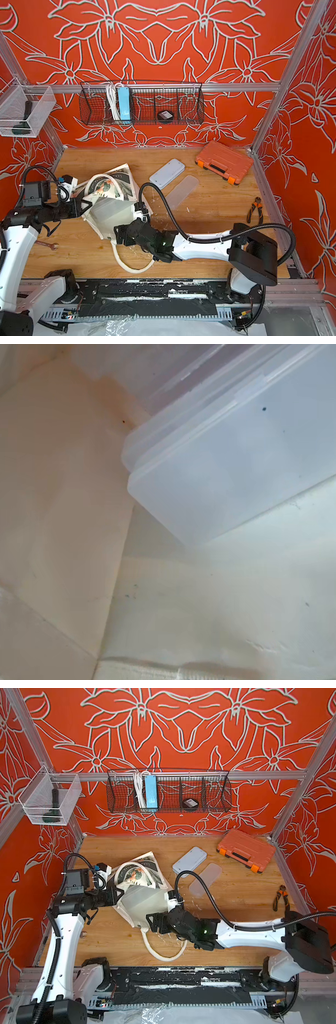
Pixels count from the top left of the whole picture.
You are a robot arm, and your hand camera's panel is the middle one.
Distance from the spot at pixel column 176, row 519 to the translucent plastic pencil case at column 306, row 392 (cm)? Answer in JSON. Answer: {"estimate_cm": 9.2}
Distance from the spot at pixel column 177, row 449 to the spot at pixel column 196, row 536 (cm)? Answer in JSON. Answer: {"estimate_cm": 5.0}
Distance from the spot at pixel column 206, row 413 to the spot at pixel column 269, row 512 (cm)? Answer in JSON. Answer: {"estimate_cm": 5.9}
